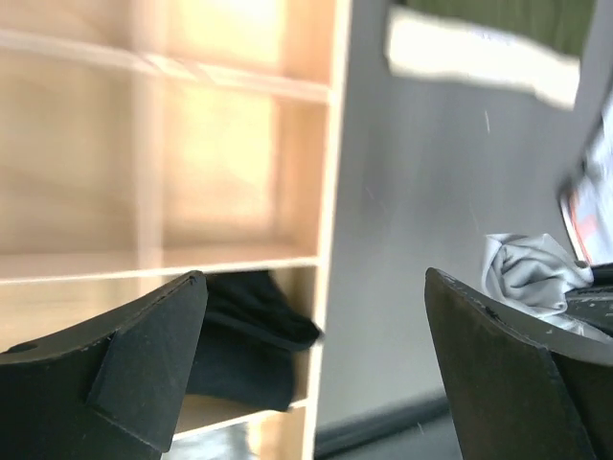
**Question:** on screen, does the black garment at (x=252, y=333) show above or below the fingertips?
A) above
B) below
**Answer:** B

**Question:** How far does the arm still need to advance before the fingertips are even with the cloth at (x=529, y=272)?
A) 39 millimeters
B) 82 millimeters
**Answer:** A

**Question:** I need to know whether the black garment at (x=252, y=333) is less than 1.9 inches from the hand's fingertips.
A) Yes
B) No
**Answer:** B

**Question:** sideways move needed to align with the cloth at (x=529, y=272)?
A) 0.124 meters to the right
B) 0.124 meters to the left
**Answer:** A

